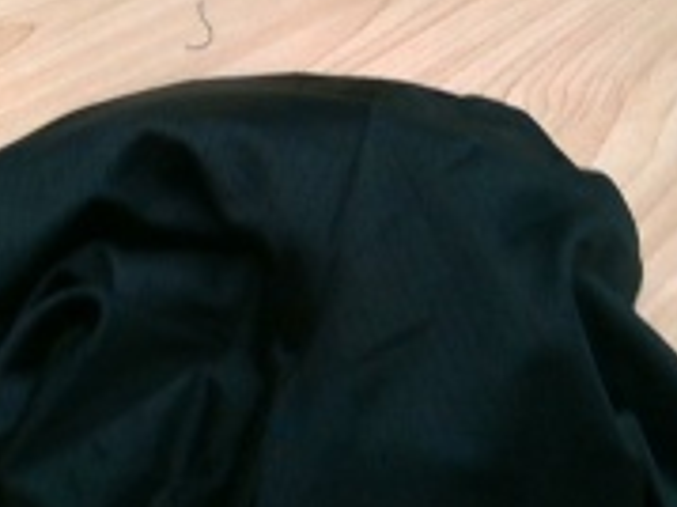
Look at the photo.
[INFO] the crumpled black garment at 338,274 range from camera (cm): 16.1
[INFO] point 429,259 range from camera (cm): 16.3
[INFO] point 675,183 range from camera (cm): 29.0
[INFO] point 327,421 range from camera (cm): 15.3
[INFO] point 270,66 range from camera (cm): 30.1
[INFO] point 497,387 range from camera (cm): 15.3
